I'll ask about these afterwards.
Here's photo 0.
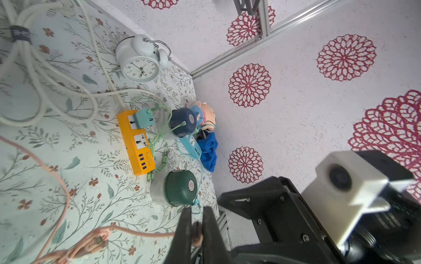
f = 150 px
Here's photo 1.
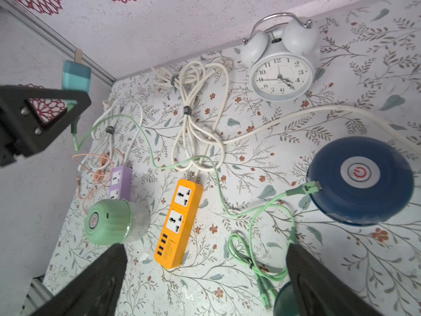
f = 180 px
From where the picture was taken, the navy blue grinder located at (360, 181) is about 17.4 cm away.
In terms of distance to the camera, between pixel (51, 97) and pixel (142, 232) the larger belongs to pixel (142, 232).
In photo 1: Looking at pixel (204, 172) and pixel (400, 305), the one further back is pixel (204, 172).
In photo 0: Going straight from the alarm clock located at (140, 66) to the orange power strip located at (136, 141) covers 17.8 cm.
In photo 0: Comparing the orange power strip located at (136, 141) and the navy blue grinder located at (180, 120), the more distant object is the navy blue grinder.
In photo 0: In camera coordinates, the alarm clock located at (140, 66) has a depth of 37.5 cm.
